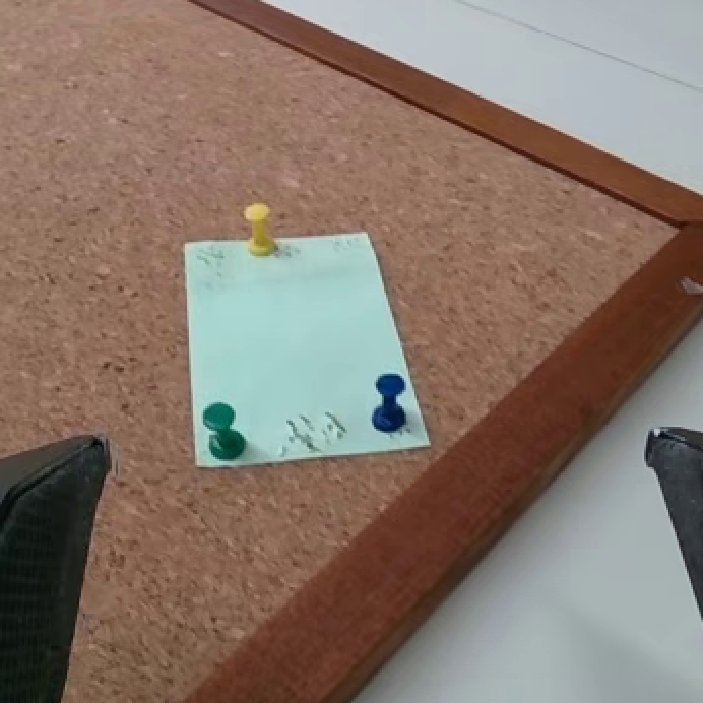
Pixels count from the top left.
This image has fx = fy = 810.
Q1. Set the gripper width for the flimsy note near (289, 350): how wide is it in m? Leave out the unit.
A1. 0.050

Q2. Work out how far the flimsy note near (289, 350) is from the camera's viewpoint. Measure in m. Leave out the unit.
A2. 0.192

